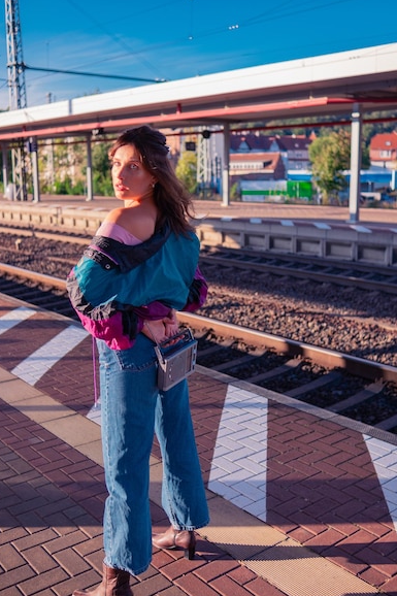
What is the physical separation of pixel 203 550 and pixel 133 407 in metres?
1.13

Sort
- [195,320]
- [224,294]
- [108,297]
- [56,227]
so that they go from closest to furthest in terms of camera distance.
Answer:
1. [108,297]
2. [195,320]
3. [224,294]
4. [56,227]

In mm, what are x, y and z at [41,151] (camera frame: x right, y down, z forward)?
(-15049, -14108, 63809)

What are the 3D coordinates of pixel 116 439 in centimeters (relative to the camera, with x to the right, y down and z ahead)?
(-36, 62, 288)

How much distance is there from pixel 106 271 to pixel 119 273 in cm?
6

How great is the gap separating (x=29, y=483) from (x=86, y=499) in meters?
0.45

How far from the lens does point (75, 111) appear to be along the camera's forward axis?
27.9m

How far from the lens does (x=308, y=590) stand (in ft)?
10.4

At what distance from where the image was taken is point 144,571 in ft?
10.5

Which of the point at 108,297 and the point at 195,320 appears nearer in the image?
the point at 108,297

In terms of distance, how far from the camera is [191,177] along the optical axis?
56.5 metres

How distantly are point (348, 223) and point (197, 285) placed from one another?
52.2 feet

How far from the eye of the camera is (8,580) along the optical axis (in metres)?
3.22

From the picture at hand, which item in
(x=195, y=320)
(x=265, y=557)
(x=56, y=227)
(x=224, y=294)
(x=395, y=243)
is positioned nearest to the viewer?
(x=265, y=557)

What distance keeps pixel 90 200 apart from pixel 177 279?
30992 mm

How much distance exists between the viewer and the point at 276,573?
129 inches

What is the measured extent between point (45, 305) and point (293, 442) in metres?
6.54

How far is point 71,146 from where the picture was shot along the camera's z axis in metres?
67.0

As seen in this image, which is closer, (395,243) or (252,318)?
(252,318)

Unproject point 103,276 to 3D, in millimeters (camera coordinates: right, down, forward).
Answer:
(-385, -86, 2692)

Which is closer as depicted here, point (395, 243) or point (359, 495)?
point (359, 495)

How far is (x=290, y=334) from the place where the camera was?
28.5ft

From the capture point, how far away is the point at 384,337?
27.2 ft
